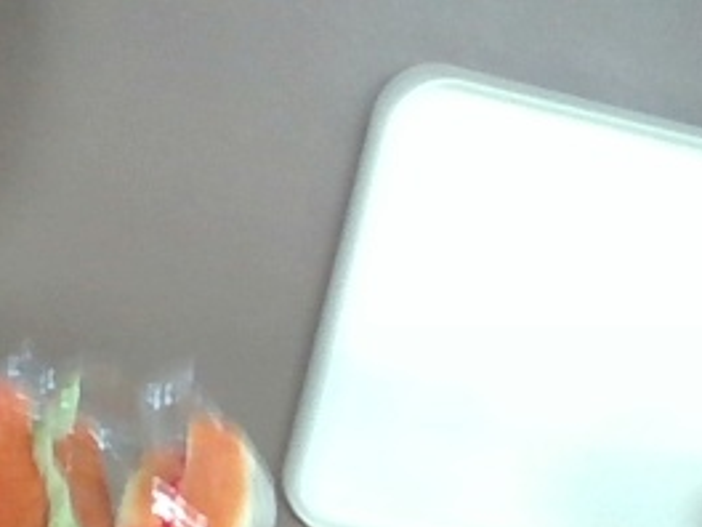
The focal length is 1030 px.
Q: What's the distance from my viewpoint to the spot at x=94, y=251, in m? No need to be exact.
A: The range from the camera to the spot at x=94, y=251 is 0.56 meters.
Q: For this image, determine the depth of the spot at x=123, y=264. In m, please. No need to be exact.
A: From the lens, the spot at x=123, y=264 is about 0.56 meters away.
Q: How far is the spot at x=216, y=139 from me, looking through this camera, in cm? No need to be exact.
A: The spot at x=216, y=139 is at a depth of 56 centimeters.
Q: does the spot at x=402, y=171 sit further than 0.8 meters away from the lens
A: No.
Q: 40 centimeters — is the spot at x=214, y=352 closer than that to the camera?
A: No.
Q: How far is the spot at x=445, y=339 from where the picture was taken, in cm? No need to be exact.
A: From where the picture was taken, the spot at x=445, y=339 is about 59 centimeters away.
